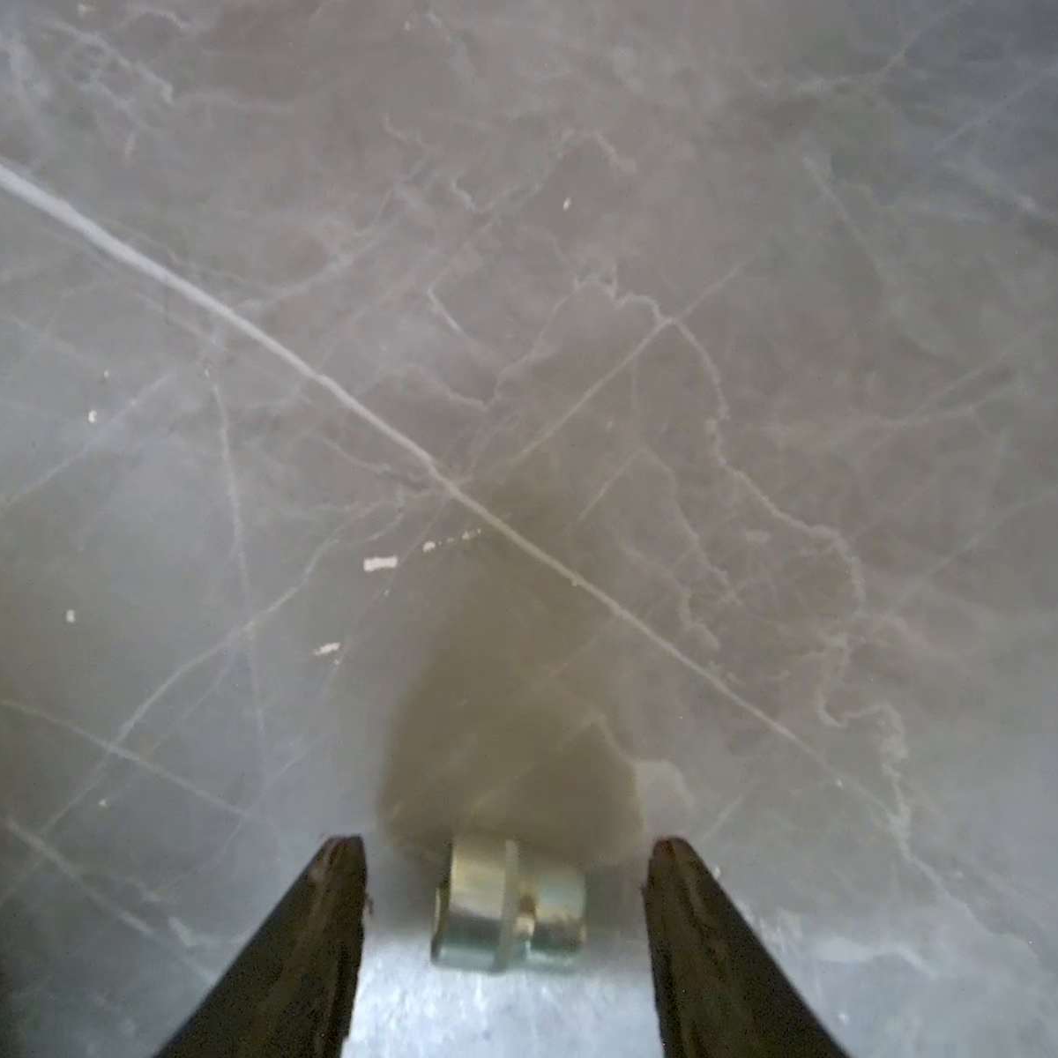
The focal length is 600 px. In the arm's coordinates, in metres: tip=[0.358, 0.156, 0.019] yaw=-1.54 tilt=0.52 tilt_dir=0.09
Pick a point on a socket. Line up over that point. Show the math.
Socket: pixel (506, 906)
Spot straight below the gripper: (492, 835)
Offset right in the picture ≈ 0.003 m
Offset up in the picture ≈ -0.011 m
Picture right, in the arm's axes = (cos(yaw), sin(yaw)) = (cos(-1.54), sin(-1.54)) = (0.031, -1.000)
Picture up, in the arm's axes = (-sin(yaw), cos(yaw)) = (1.000, 0.031)
Move = offset right × picture right + offset up × picture up = 0.003 × (0.031, -1.000) + (-0.011) × (1.000, 0.031) = (-0.011, -0.003) m
Target = tip + move = (0.358, 0.156) + (-0.011, -0.003) = (0.347, 0.153) m
Length of the move = √((-0.011)² + (-0.003)²) = 0.011 m
Lined up before moving (within 0.02 m)? 0.011 < 0.02, so yes
